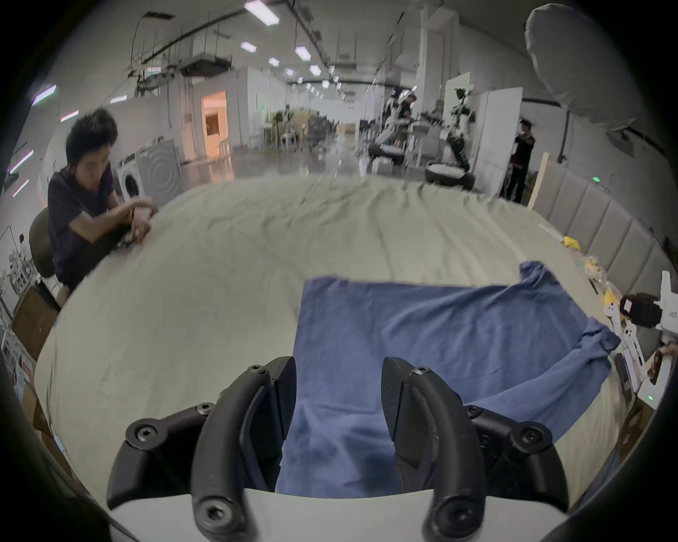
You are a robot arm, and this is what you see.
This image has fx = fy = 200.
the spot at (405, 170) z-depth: 3156 millimetres
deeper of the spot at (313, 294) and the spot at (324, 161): the spot at (324, 161)
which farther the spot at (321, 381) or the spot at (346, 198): the spot at (346, 198)
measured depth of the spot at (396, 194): 657 millimetres
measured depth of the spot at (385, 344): 236 millimetres
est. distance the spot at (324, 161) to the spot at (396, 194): 3643 millimetres
